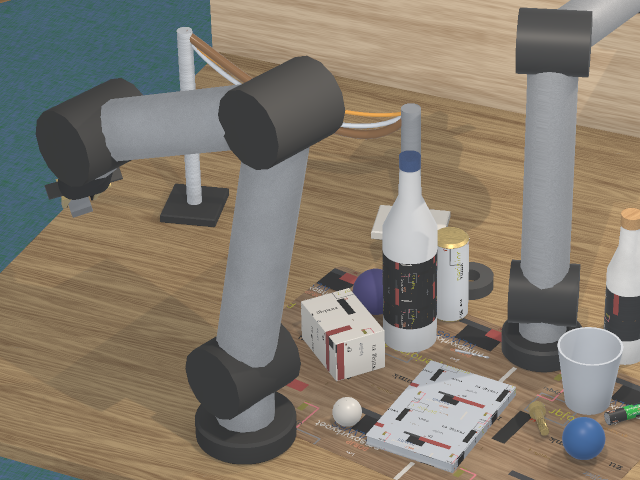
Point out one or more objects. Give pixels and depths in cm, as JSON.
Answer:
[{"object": "ball", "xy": [583, 438], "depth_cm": 310.6}, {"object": "box", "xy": [343, 334], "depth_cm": 327.9}]

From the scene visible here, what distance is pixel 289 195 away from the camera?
289.5cm

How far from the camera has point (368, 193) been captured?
370.2 cm

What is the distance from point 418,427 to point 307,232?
0.53 metres

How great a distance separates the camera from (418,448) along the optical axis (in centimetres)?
314.6

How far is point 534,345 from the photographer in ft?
10.82

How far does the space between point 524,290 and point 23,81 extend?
2549 mm

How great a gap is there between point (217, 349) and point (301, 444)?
0.20 meters

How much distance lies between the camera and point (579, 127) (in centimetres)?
385.5

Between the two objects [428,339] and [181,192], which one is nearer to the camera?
[428,339]

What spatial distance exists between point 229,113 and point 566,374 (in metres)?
0.66

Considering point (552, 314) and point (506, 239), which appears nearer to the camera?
point (552, 314)

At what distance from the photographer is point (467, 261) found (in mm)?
3364

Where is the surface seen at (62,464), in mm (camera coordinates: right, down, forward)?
(-344, 300, 3175)

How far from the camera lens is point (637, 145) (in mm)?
3804

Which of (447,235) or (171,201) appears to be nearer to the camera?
(447,235)

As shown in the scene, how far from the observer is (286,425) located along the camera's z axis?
10.367 ft

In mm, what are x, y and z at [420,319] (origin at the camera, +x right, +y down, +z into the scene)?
(140, 111, 3321)
